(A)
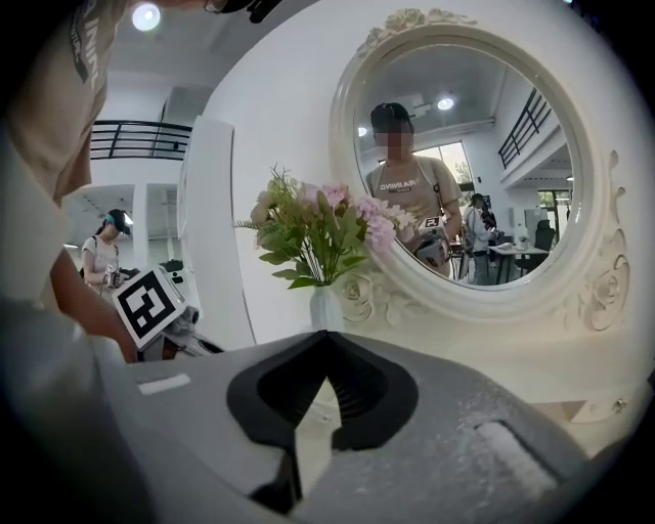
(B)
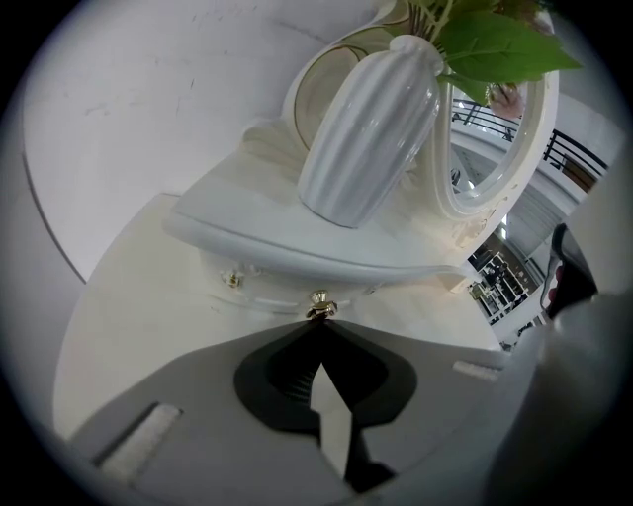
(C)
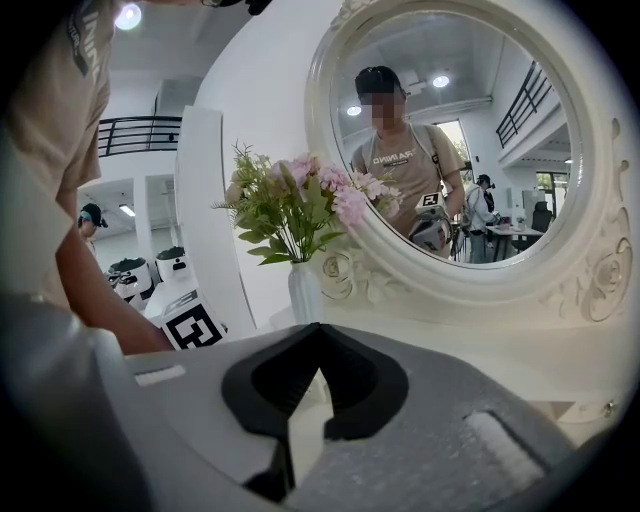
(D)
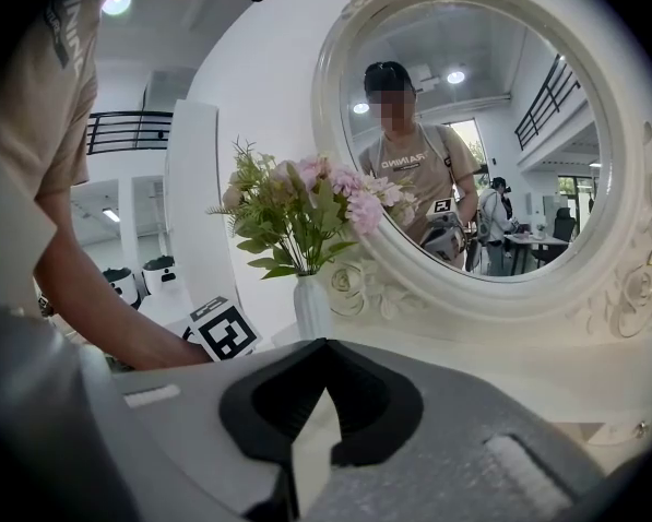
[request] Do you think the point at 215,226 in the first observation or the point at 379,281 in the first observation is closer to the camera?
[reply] the point at 379,281 in the first observation
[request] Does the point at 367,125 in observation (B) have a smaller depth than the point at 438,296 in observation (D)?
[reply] yep
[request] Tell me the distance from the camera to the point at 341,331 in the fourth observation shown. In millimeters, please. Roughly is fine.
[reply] 299 mm
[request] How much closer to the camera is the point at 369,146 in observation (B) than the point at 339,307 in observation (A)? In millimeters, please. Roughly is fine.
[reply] 202 mm
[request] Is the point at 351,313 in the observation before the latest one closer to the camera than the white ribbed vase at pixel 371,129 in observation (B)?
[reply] nope
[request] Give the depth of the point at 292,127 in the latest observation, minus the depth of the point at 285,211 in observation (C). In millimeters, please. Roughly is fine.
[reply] 123 mm
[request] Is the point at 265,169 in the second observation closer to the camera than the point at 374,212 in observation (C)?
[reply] yep
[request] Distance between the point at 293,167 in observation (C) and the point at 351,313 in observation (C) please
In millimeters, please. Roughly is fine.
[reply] 283 mm
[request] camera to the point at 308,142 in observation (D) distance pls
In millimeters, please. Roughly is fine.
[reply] 327 mm
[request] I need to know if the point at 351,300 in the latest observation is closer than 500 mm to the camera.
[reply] yep
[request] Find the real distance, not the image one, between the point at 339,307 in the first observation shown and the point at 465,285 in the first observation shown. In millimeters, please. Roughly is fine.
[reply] 217 mm
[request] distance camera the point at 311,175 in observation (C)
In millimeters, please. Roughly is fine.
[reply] 186 mm
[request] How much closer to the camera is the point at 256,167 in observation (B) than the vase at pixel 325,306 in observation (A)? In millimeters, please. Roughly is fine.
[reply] 147 mm
